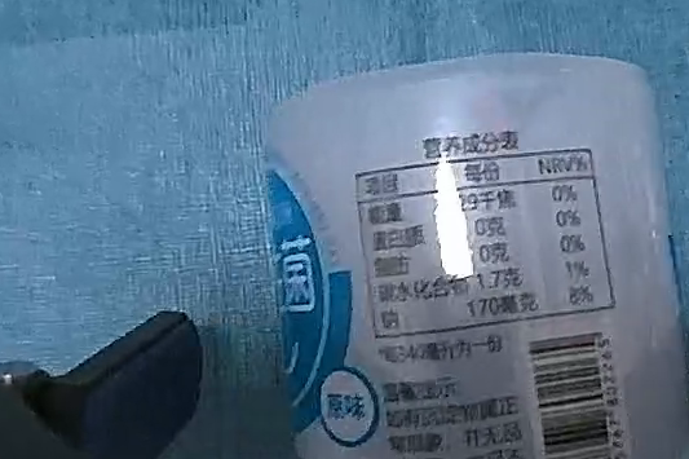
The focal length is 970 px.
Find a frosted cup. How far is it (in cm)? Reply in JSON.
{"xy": [477, 320], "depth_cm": 11.5}
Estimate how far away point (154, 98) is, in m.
0.177
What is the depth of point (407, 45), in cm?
18.7
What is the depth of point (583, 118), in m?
0.124
